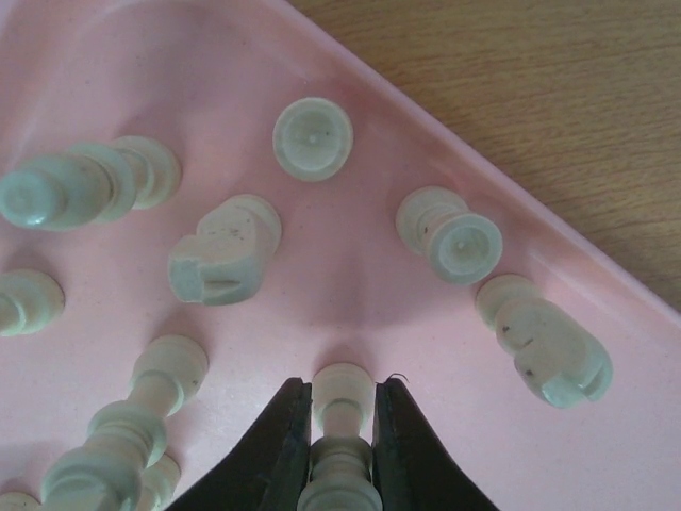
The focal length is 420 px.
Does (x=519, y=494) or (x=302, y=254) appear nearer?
(x=302, y=254)

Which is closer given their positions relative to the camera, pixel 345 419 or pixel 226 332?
pixel 345 419

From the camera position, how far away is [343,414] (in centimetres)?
9.2

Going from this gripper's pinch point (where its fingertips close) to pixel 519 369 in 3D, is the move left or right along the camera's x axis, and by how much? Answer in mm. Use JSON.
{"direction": "right", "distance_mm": 36}

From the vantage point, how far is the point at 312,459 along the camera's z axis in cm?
7.4

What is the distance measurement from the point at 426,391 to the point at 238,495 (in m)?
0.078

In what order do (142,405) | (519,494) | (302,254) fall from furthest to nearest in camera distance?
(519,494)
(302,254)
(142,405)

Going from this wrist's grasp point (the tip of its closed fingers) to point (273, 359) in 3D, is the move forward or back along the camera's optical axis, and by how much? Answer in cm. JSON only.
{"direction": "forward", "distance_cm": 1.9}

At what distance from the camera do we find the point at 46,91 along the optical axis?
93 millimetres

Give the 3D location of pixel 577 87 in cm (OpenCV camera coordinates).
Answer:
(5.7, -4.0, 9.9)

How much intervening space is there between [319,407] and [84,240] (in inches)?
2.82

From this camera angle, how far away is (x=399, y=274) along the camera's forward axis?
109mm

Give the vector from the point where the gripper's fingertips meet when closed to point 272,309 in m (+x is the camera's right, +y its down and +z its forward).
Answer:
(-0.019, -0.019, 0.015)

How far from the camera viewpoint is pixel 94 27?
0.293ft

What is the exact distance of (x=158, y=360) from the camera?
0.103 m

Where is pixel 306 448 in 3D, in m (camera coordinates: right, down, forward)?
(-0.006, 0.031, 0.067)

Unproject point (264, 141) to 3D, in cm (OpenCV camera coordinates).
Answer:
(-1.8, -2.7, 9.8)

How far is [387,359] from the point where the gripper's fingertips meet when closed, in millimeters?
24

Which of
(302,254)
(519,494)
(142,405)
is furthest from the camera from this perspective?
(519,494)

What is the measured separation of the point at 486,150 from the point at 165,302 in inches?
3.59

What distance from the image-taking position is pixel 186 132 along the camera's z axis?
0.318 ft

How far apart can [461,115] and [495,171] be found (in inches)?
0.75

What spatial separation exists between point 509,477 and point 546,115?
0.107 meters

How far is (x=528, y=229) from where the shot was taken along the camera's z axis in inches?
4.00

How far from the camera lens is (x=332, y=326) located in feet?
0.368

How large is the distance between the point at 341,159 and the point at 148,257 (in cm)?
6.3
